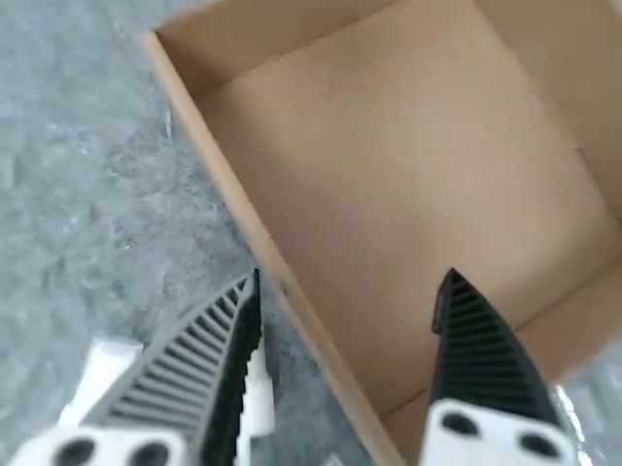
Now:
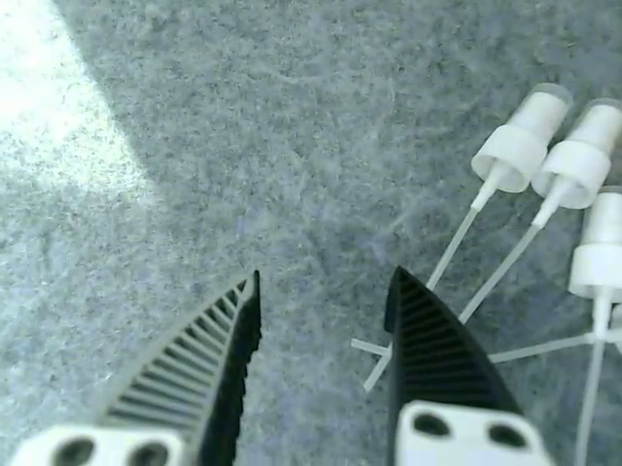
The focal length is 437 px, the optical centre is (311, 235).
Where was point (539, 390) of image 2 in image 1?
out of view
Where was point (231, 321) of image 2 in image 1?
on the gripper
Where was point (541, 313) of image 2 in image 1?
out of view
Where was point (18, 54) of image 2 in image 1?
out of view
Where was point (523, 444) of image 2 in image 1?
on the gripper
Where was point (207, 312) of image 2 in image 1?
on the gripper
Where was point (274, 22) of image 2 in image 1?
out of view
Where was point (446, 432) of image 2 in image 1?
on the gripper
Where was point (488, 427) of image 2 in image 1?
on the gripper
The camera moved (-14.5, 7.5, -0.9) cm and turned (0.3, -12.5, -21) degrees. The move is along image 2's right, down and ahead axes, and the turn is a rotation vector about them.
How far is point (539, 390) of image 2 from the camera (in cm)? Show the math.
Same point in image 1: out of view, so can't triangulate
Estimated depth ≈ 16.7 cm
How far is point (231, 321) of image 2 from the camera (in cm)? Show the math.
Same point in image 1: it moves with the camera, so can't triangulate
Estimated depth ≈ 10.7 cm
